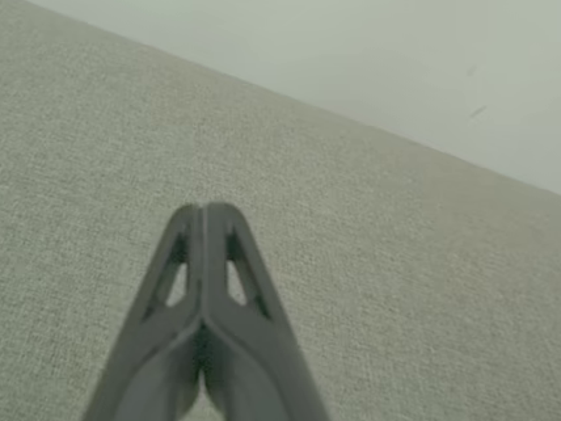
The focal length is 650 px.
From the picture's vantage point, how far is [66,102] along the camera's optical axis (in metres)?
0.327

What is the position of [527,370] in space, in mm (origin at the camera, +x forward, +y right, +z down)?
(309, 109, 71)

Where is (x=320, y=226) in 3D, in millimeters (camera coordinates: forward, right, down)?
(327, 18, 8)

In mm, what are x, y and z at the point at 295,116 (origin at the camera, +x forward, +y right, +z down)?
(443, 9, -65)

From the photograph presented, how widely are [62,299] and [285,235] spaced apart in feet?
0.385

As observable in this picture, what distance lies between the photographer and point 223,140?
361mm

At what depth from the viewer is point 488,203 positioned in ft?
1.468

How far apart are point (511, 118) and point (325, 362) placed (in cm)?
50.9

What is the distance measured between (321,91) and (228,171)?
0.342 metres

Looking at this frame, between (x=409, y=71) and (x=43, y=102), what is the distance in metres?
0.426

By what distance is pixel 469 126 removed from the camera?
2.271 feet

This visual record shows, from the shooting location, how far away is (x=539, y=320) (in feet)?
1.137

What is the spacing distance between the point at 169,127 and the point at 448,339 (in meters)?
0.175

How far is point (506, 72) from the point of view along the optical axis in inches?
26.11

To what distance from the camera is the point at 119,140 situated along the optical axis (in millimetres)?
317

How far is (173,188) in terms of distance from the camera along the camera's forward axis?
0.988ft

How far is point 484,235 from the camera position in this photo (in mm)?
401

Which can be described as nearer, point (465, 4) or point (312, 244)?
point (312, 244)

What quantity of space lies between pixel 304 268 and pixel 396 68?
1.332ft
